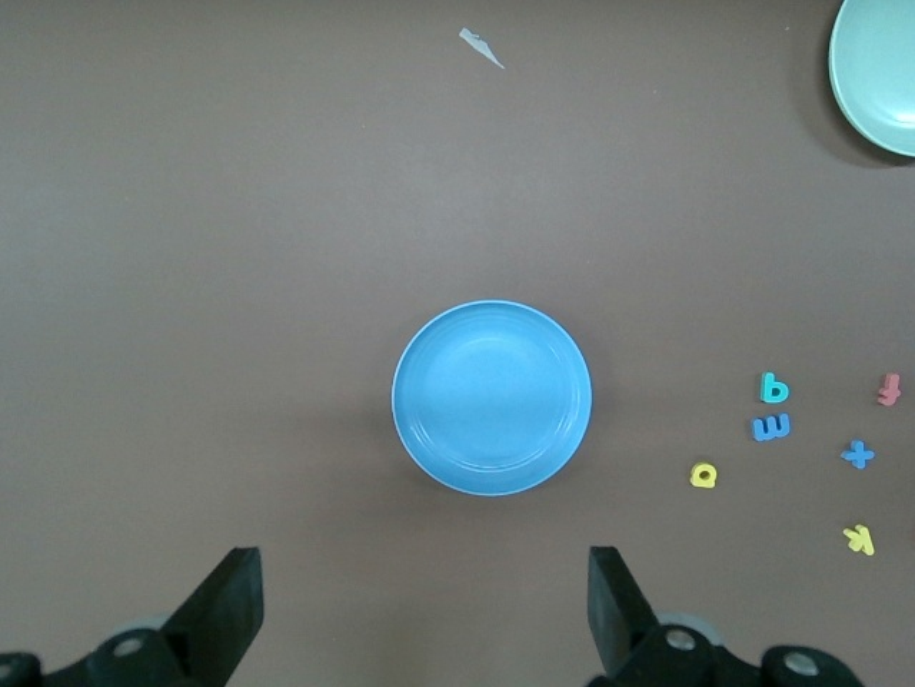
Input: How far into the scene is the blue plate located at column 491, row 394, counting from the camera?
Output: 56.7 centimetres
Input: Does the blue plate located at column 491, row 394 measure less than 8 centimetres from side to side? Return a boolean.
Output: False
